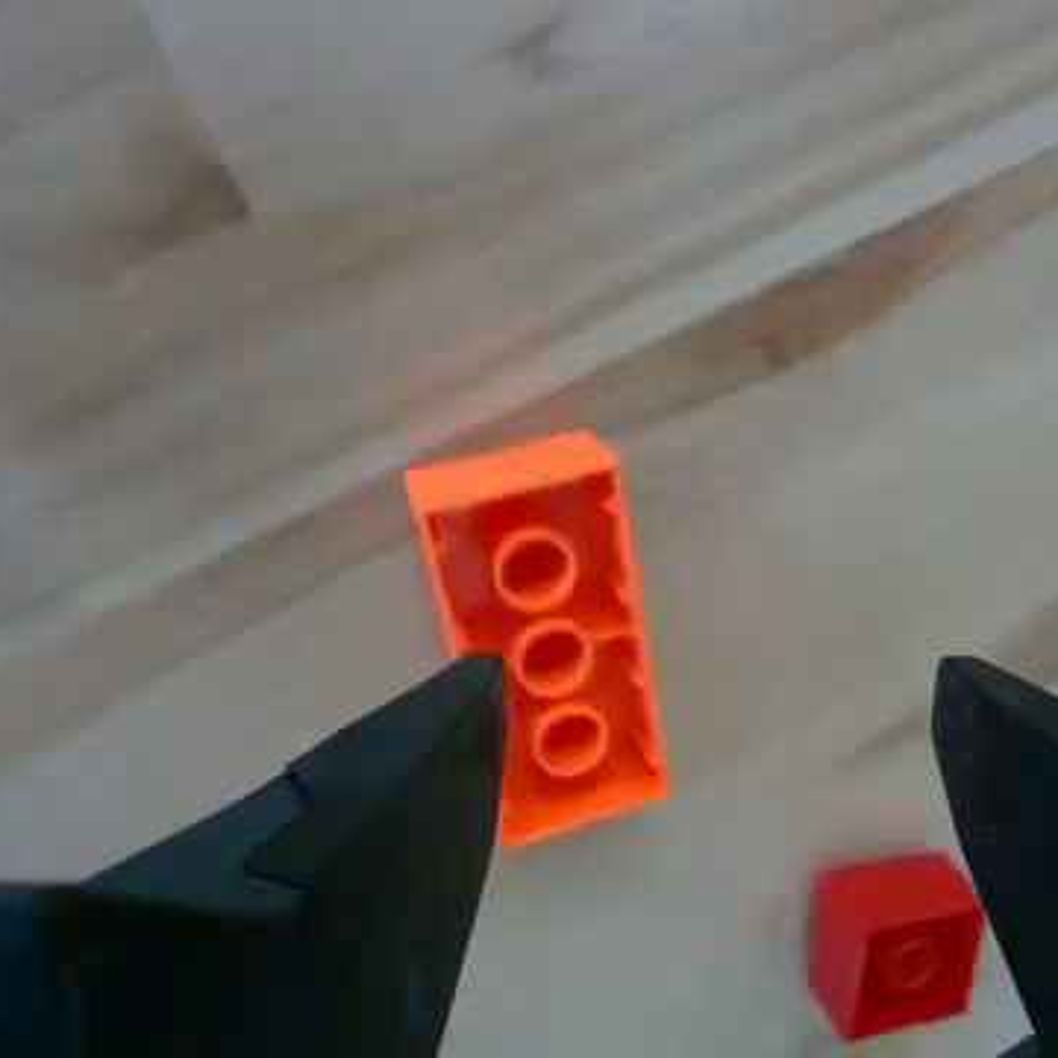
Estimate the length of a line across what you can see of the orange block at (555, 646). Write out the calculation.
Actual size ≈ 6.6 cm
Edges: (505, 451), (600, 818)
Size in the image = √((600 - 505)² + (818 - 451)²) = 379 px
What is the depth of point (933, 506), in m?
0.20
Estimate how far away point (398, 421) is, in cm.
15.8
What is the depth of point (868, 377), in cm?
18.4
